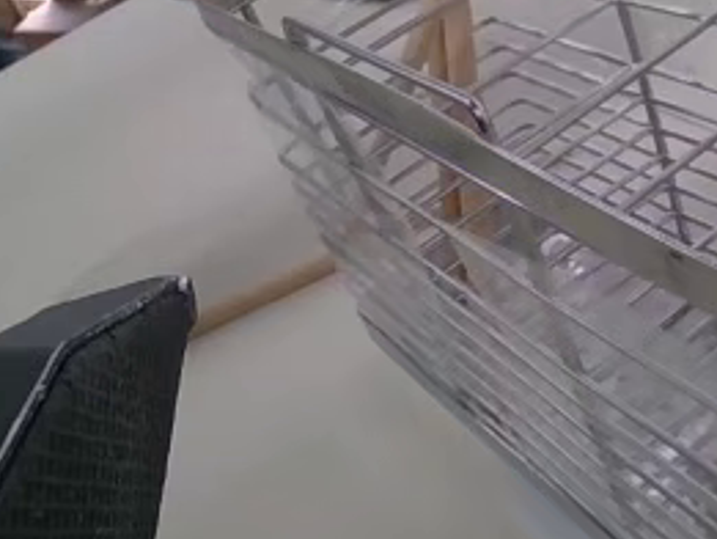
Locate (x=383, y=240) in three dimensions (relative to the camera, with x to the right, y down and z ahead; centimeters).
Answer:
(0.7, -0.7, 27.4)

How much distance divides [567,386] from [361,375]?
15.1cm

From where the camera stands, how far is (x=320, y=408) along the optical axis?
0.36m

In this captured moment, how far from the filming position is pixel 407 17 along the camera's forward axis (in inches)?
12.01

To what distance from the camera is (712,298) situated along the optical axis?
0.14 m

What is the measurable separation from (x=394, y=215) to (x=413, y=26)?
62mm

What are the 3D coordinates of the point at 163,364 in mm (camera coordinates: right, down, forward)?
(-17, 8, 95)

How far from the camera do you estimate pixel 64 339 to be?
79 millimetres

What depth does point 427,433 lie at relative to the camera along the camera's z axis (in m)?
0.33

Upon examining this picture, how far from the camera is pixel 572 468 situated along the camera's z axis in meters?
0.27

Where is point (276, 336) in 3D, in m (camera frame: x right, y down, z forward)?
(-0.029, 0.024, 0.397)

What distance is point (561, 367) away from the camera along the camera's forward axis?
0.21 meters

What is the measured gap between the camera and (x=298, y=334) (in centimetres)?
39.4

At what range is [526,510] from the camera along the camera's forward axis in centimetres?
29.5
